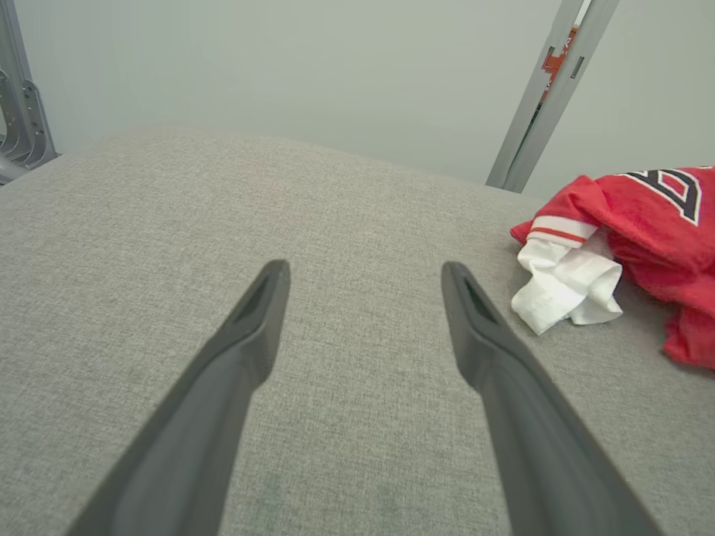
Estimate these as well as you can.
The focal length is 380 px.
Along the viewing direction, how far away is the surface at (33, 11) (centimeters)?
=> 65.9 cm.
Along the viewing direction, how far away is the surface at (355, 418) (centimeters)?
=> 18.6 cm.
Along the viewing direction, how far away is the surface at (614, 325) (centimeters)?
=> 26.5 cm.
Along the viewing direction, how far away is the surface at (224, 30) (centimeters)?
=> 64.0 cm.
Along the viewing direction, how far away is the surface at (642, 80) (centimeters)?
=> 59.2 cm.
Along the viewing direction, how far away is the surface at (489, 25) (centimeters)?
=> 58.0 cm.
